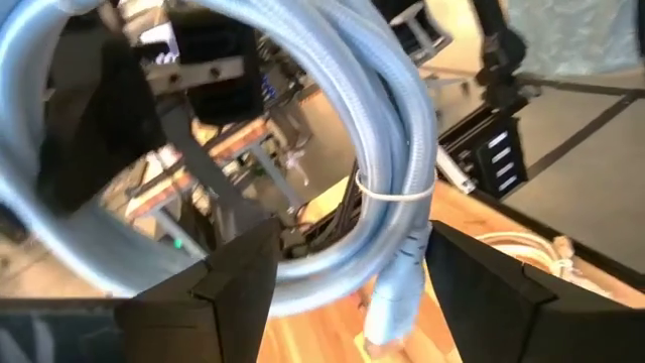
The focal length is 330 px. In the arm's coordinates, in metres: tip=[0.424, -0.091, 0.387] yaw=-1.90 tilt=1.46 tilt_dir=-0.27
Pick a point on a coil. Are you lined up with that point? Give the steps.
Coil: pixel (394, 121)
Going straight down, the gripper lands at: (354, 241)
Error right in the picture ≈ 0.027 m
Error up in the picture ≈ 0.004 m
Picture right, in the arm's axes = (cos(yaw), sin(yaw)) = (cos(-1.90), sin(-1.90)) = (-0.323, -0.946)
Picture up, in the arm's axes = (-sin(yaw), cos(yaw)) = (0.946, -0.323)
Move = error right · picture right + error up · picture up = 0.027 · (-0.323, -0.946) + 0.004 · (0.946, -0.323) = (-0.005, -0.027) m
Target = tip + move = (0.424, -0.091) + (-0.005, -0.027) = (0.419, -0.118) m
Length of the move = √((-0.005)² + (-0.027)²) = 0.027 m
Lined up (within 0.02 m)? 0.027 ≥ 0.02, so no
